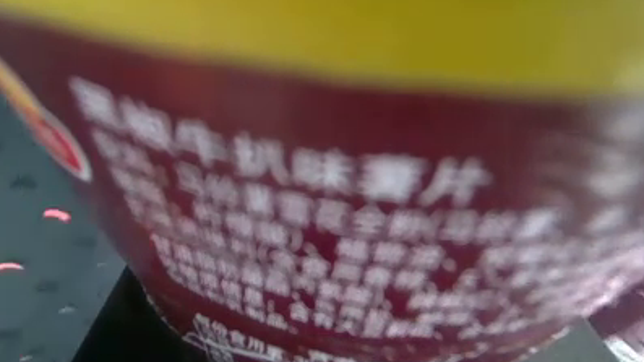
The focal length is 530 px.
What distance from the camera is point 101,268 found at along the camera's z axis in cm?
24.7

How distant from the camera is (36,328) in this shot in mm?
230

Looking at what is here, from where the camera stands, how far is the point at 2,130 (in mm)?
169

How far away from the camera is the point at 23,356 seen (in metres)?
0.231

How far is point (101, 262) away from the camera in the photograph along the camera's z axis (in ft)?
0.805
